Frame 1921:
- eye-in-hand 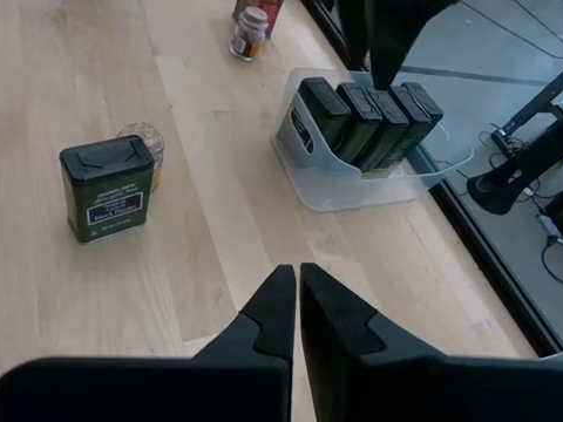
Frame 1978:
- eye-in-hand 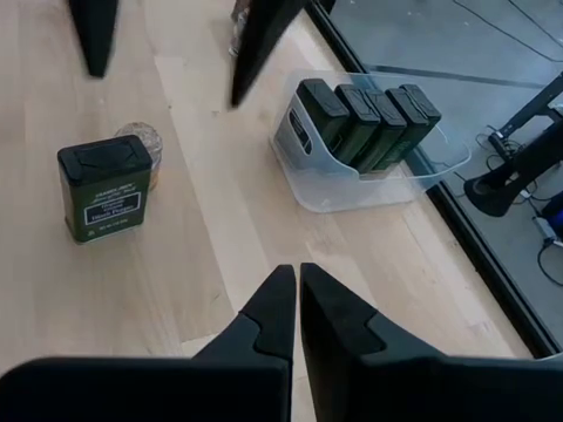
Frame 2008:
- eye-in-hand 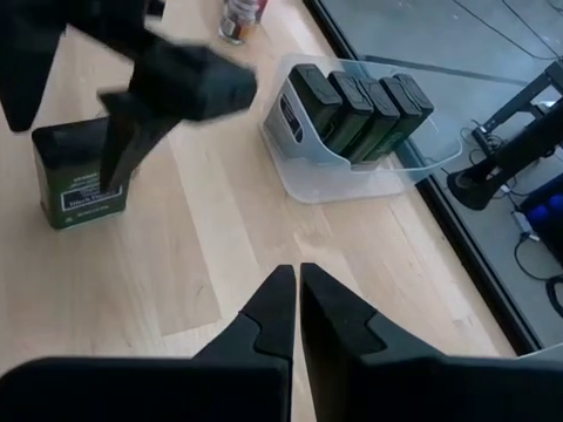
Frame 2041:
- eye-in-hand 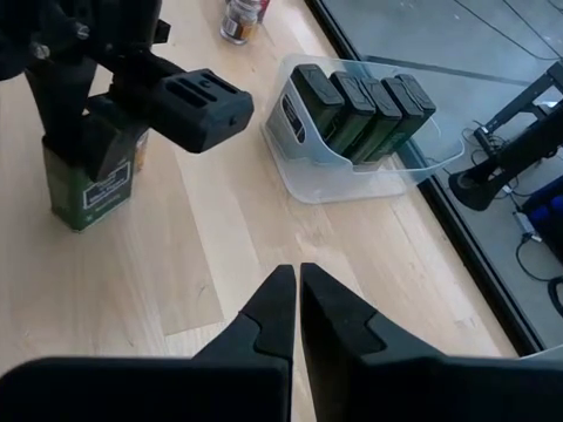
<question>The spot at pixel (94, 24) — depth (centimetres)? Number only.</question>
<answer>16.9</answer>
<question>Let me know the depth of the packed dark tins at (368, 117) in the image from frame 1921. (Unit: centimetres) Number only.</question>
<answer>38.7</answer>
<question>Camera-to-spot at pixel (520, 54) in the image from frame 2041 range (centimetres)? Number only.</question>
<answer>383.1</answer>
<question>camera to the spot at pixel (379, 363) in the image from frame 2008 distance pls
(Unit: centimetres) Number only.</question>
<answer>5.5</answer>
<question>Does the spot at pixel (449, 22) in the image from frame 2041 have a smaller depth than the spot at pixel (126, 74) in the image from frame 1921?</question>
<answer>no</answer>
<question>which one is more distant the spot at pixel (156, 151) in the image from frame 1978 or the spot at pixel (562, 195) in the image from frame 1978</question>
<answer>spot at pixel (562, 195) in the image from frame 1978</answer>
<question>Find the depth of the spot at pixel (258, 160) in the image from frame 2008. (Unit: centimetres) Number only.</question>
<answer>40.5</answer>
